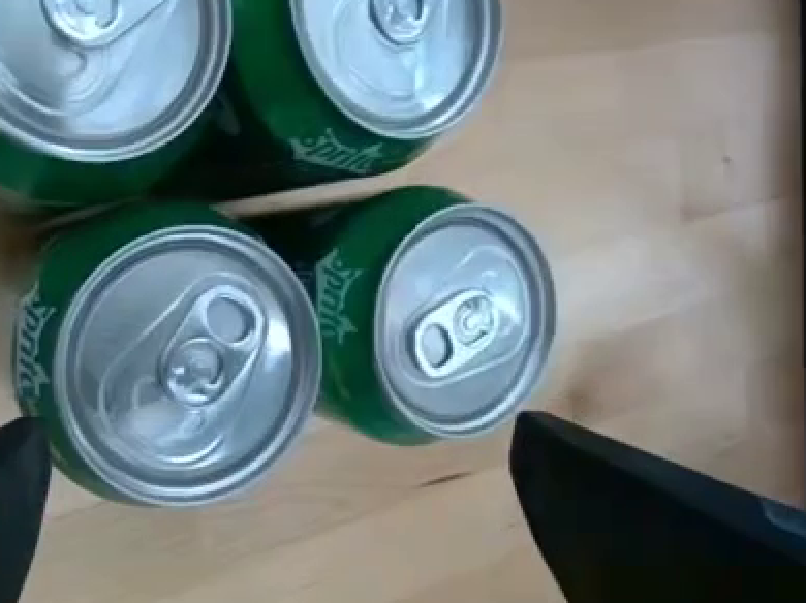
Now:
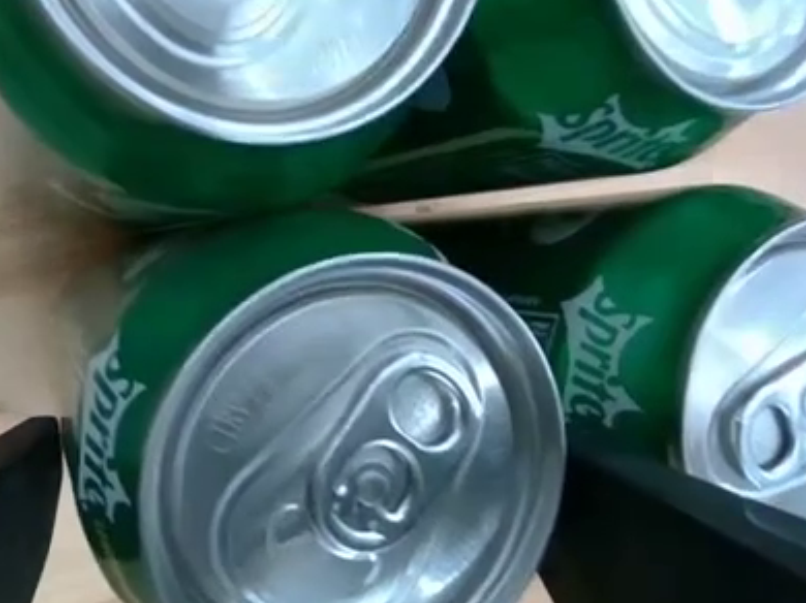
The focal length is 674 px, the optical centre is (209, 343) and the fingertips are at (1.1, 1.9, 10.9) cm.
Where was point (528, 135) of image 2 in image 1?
[286, 151]
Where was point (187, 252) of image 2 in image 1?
[74, 233]
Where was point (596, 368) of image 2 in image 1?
[332, 305]
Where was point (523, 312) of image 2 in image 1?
[297, 272]
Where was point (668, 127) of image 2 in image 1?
[367, 147]
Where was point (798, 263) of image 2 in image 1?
[455, 234]
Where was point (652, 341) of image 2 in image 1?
[362, 286]
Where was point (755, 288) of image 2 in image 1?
[425, 250]
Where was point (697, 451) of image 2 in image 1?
[392, 356]
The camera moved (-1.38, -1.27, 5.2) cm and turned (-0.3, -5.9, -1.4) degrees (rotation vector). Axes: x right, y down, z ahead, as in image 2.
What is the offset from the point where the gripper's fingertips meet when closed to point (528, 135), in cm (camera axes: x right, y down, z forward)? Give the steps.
In image 1: (286, 151)
Lens distortion: small
Corrected for the turn = (286, 151) rotated by (0.3, 5.9, 1.4) degrees = (362, 147)
Shift in x = 362 - 528 = -166 px
Pixels from centre = 362 - 209 = 153 px
Depth = (focal length · move right - pixels from centre · move ahead) / shift = (674 · (-1.38) - 153 · 5.2) / (-166) = (-930.12 - 795.6) / (-166) = -1725.72 / (-166) = 10.4 cm
Right of the camera = (x - centre x) · depth / focal length = (528 - 209) · 10.4 / 674 = 4.9 cm
Down from the camera = (y - centre y) · depth / focal length = (135 - 343) · 10.4 / 674 = -3.2 cm
From the fingertips = (right, down, depth) - fingertips = (4.9, -3.2, 10.4) - (1.1, 1.9, 10.9) = (3.8, -5.1, -0.5) cm
If I closed now, would that point be between the fingertips? no
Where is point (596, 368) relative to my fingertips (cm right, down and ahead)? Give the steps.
In image 1: (332, 305)
Lens distortion: small
Corrected for the turn = (332, 305) rotated by (0.3, 5.9, 1.4) degrees = (406, 304)
Shift in x = 406 - 596 = -190 px
Pixels from centre = 406 - 209 = 197 px
Depth = (focal length · move right - pixels from centre · move ahead) / shift = (674 · (-1.38) - 197 · 5.2) / (-190) = (-930.12 - 1024.4) / (-190) = -1954.52 / (-190) = 10.3 cm
Right of the camera = (x - centre x) · depth / focal length = (596 - 209) · 10.3 / 674 = 5.9 cm
Down from the camera = (y - centre y) · depth / focal length = (368 - 343) · 10.3 / 674 = 0.4 cm
From the fingertips = (right, down, depth) - fingertips = (5.9, 0.4, 10.3) - (1.1, 1.9, 10.9) = (4.8, -1.5, -0.6) cm
If I closed now, would that point be between the fingertips? maybe
